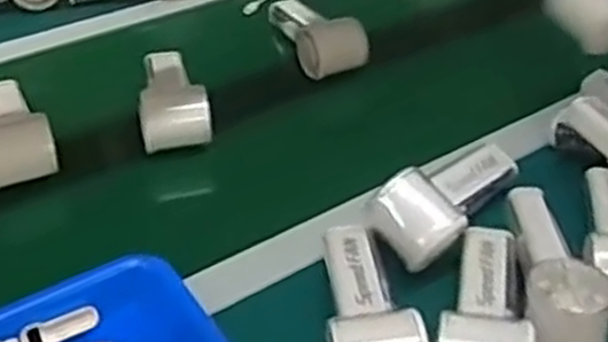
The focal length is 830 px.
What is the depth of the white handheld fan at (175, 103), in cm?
79.3
